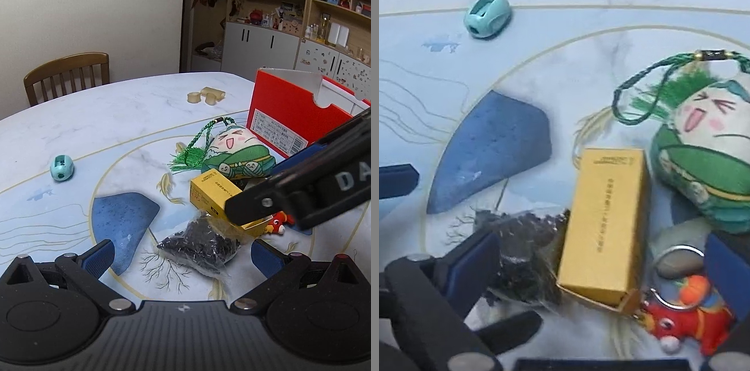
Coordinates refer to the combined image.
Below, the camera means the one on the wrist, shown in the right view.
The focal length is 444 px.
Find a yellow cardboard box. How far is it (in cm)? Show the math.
Position in the image: (607, 219)
Opposite edges: (596, 303), (614, 149)
Span in pixels = sqrt((614 - 596)^2 + (303 - 149)^2) = 155 px
Physical span ≈ 7.3 cm
Distance from the camera = focal length * physical span / span in pixels = 444 * 7.3 / 155 = 20.9 cm
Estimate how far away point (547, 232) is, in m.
0.207
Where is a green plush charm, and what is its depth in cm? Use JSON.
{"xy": [711, 156], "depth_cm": 18.1}
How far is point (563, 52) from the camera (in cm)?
30.4
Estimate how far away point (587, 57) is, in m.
0.297
